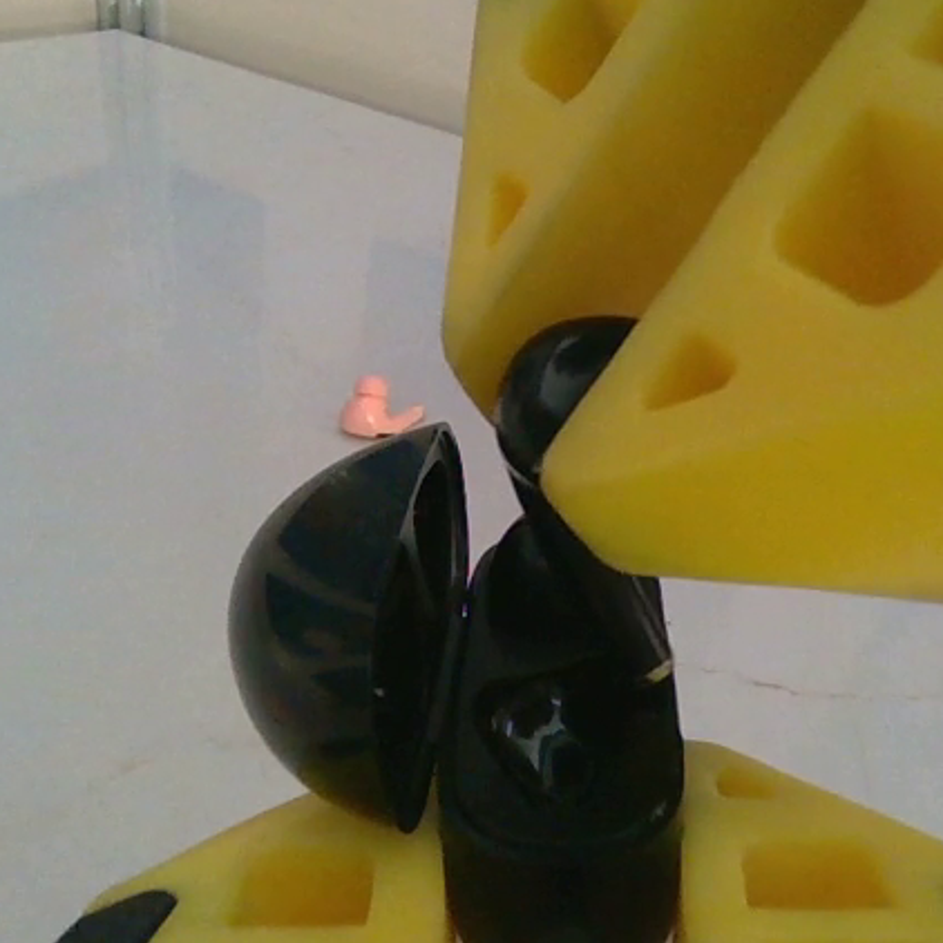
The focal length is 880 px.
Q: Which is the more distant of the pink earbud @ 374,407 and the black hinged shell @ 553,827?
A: The pink earbud.
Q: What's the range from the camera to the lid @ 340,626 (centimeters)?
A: 6.8 centimeters.
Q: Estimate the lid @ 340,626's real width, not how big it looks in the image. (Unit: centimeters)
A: 2.1 centimeters.
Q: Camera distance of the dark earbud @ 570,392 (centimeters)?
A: 6.3 centimeters.
